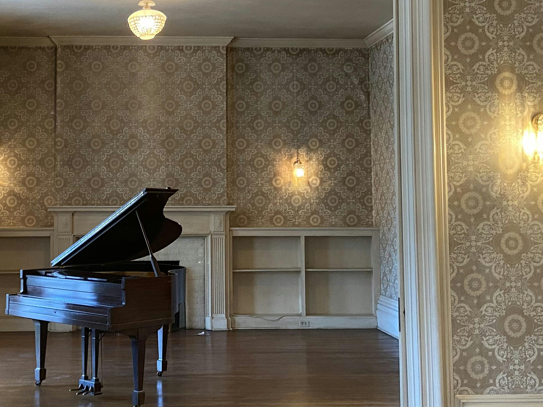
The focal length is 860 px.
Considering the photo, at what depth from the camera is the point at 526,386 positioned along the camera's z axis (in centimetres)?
460

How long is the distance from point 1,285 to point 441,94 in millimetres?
6243

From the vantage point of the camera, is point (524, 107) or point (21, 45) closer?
point (524, 107)

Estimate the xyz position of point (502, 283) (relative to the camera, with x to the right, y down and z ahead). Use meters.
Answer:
(1.16, 0.40, 4.59)

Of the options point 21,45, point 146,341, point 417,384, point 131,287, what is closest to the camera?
point 417,384

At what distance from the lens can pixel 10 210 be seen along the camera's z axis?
365 inches

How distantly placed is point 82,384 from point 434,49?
3.43m

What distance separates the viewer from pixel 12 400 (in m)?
5.85

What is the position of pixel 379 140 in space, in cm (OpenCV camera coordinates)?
(117, -70, 964)

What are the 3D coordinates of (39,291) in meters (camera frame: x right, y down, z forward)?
(-1.68, 0.63, 6.14)

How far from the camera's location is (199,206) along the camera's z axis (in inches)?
372

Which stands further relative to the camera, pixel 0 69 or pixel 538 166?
pixel 0 69

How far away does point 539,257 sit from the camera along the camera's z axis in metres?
4.62

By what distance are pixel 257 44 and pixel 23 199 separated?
10.3 ft

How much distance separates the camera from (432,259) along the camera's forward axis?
4508mm

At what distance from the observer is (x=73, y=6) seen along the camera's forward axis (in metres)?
7.82

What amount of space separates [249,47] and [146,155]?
171cm

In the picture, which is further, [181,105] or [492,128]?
[181,105]

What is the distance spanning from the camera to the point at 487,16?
4.60 metres

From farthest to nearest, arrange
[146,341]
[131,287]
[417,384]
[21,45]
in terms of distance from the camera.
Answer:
[21,45] → [146,341] → [131,287] → [417,384]

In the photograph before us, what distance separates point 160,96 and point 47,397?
4343 millimetres

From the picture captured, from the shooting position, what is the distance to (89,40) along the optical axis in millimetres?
9287

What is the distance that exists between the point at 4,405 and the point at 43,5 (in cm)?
382
